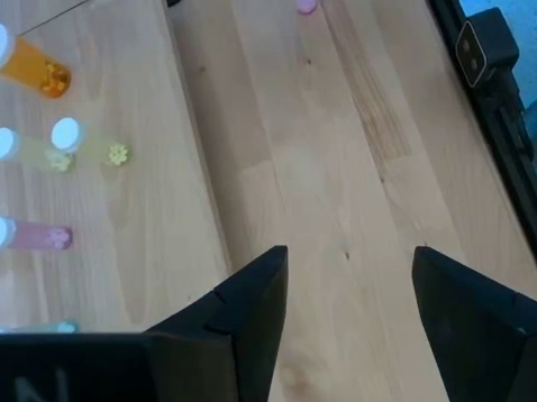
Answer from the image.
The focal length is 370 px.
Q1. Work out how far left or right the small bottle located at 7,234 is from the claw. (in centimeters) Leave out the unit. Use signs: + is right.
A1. -25.9

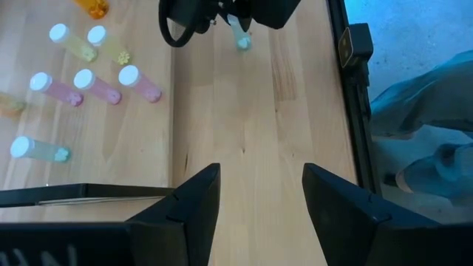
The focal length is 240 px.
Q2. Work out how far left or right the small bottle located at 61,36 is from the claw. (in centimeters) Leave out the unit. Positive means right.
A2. -25.8

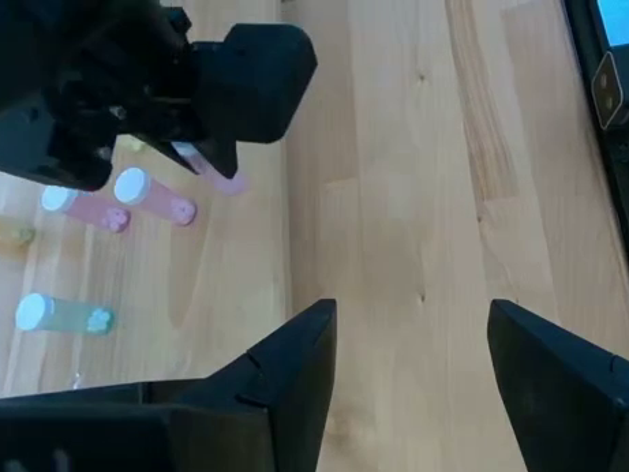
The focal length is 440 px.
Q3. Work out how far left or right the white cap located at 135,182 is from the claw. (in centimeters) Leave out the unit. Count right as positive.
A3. -18.0

